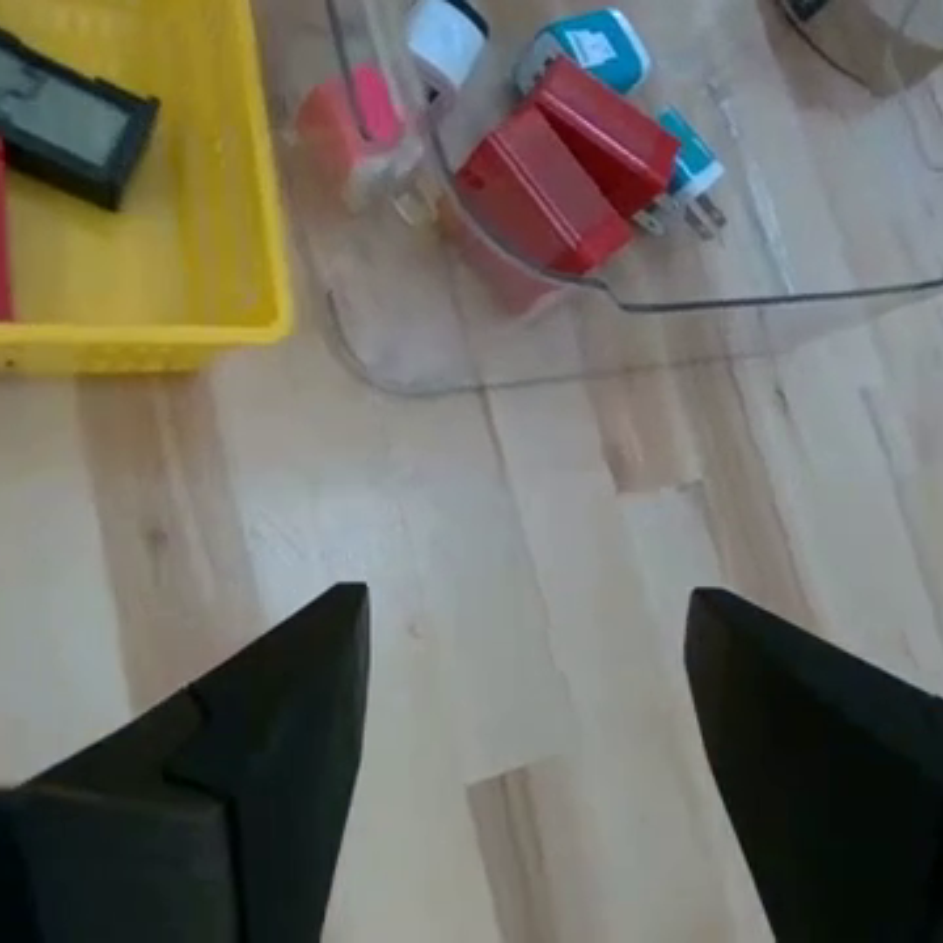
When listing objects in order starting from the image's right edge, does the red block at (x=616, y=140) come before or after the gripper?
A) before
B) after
A
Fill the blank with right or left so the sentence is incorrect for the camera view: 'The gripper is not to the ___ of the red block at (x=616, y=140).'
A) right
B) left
B
